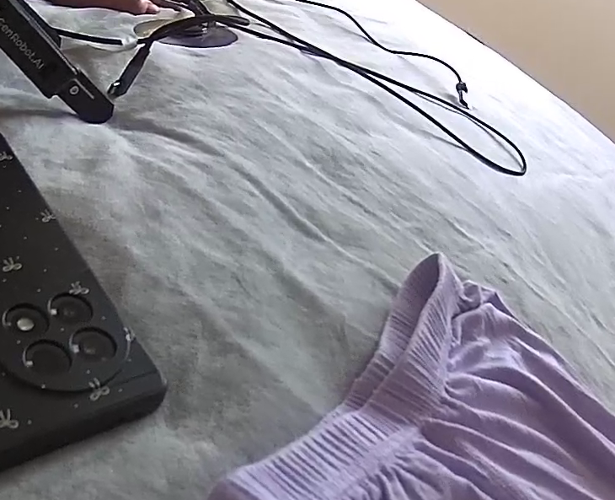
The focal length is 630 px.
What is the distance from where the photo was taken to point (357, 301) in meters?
0.300

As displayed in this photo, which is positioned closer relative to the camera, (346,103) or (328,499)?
(328,499)

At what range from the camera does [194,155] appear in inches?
12.85

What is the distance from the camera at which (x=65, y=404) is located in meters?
0.172

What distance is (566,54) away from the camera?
2.230 m

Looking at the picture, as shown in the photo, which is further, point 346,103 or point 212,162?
point 346,103

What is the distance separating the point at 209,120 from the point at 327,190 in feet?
0.269

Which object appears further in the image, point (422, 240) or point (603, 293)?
point (603, 293)

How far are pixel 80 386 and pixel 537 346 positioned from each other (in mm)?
262

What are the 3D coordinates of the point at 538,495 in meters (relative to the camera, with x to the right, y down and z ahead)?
(0.100, 0.099, 0.240)

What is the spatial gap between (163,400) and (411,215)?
0.817 feet

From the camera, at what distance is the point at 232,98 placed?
0.413 m

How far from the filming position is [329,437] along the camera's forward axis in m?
0.195

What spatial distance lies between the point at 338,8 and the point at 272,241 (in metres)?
0.686

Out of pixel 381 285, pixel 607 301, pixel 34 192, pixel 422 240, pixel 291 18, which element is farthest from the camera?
pixel 291 18

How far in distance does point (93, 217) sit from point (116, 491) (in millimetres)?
125

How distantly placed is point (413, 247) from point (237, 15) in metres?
0.357

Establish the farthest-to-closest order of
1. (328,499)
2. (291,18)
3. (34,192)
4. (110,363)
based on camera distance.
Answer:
1. (291,18)
2. (34,192)
3. (110,363)
4. (328,499)

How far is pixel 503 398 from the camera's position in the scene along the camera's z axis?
27.7 centimetres

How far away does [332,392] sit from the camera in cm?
23.9

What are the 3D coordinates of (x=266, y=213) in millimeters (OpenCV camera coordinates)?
(-20, -18, 317)

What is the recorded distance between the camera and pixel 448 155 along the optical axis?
552 millimetres

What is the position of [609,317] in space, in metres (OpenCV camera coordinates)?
(0.243, 0.043, 0.467)
